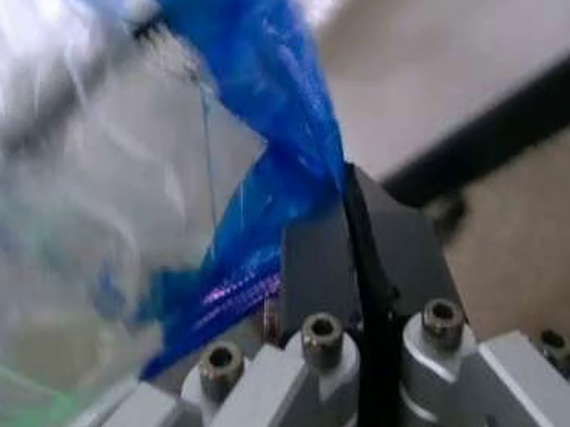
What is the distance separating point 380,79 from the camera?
0.52m

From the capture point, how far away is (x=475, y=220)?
19.11 inches

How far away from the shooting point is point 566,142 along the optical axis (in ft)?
1.43

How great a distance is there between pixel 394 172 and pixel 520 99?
160 mm

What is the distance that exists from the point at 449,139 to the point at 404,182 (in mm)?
74

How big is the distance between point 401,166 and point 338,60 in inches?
4.64

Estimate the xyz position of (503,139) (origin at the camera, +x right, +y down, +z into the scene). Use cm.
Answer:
(21.4, -5.5, 48.1)

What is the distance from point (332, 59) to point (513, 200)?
211 millimetres

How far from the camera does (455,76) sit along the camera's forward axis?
18.60 inches

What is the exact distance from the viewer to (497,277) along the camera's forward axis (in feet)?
1.36

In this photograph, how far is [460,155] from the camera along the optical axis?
1.698ft

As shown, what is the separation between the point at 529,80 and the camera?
17.28 inches

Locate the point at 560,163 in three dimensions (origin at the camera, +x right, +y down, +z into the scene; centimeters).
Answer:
(24.2, -3.3, 42.9)

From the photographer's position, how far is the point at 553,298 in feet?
1.15

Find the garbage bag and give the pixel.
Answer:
(112, 160)
